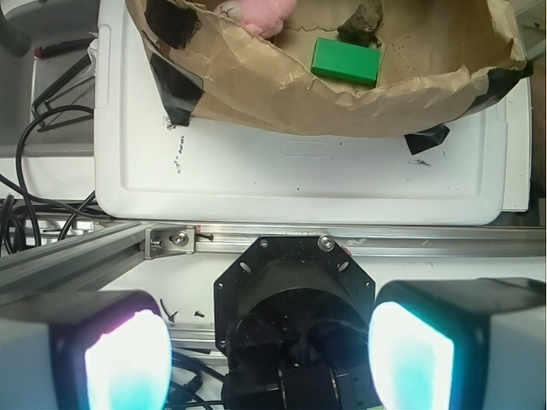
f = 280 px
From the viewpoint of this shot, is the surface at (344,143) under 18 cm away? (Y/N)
N

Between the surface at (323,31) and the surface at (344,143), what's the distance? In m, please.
About 0.108 m

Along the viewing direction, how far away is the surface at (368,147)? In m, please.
About 0.269 m

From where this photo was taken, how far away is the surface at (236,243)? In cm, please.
About 27.6 cm

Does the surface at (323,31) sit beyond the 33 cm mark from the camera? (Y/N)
N

